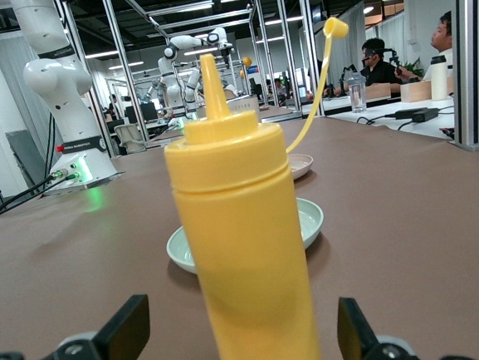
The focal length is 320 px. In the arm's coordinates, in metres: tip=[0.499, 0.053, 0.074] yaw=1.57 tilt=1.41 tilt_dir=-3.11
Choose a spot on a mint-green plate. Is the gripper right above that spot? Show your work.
Mint-green plate: at (310, 214)
Going straight down, the gripper lands at: (246, 303)
Offset right in the image ≈ 0.059 m
Offset up in the image ≈ 0.262 m
Image right, in the arm's axes = (cos(yaw), sin(yaw)) = (cos(1.57), sin(1.57)) = (0.001, 1.000)
Image up, in the arm's axes = (-sin(yaw), cos(yaw)) = (-1.000, 0.001)
Move = offset right × image right + offset up × image up = 0.059 × (0.001, 1.000) + 0.262 × (-1.000, 0.001) = (-0.262, 0.059) m
Target = tip + move = (0.499, 0.053) + (-0.262, 0.059) = (0.237, 0.112) m
Length of the move = √((-0.262)² + 0.059²) = 0.269 m
Lined up (within 0.02 m)? 0.269 ≥ 0.02, so no
